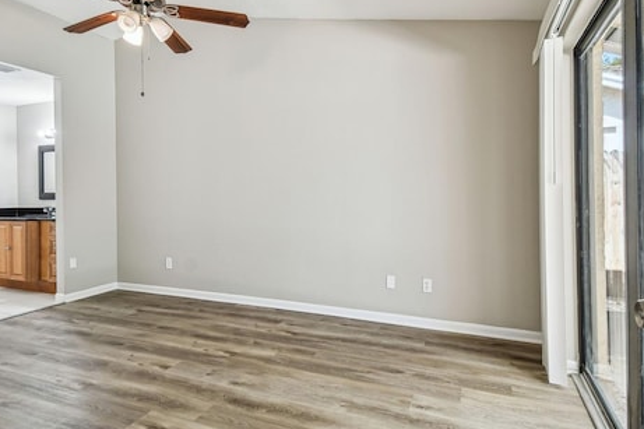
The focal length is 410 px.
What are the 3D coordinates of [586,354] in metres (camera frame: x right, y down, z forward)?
(1.67, 0.88, 2.84)

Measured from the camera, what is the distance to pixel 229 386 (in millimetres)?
2596

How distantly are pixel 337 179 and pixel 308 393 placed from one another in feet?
6.55

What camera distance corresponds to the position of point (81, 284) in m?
4.45

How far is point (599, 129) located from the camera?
94.1 inches

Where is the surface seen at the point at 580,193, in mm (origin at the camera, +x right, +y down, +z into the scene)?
(1631, -143, 2758)

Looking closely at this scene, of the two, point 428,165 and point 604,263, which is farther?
point 428,165

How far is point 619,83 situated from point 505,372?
76.2 inches

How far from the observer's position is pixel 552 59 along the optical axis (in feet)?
8.52

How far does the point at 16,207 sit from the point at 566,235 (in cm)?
753

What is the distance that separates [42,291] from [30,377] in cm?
256

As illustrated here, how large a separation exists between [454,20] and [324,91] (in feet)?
4.15

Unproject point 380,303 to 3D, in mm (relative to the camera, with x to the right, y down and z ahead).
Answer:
(524, 815, 3918)

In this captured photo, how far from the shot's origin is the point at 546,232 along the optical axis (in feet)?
8.90

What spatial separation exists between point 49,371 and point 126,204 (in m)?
2.42

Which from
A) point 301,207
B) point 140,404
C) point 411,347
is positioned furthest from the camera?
point 301,207

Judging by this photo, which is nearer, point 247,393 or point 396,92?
point 247,393

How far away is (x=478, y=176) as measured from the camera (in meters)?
3.59

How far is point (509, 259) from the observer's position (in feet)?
11.7

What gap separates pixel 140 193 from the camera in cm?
471

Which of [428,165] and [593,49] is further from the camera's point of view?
[428,165]

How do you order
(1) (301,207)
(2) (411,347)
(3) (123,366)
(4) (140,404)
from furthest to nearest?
1. (1) (301,207)
2. (2) (411,347)
3. (3) (123,366)
4. (4) (140,404)

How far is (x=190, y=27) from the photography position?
14.1 feet
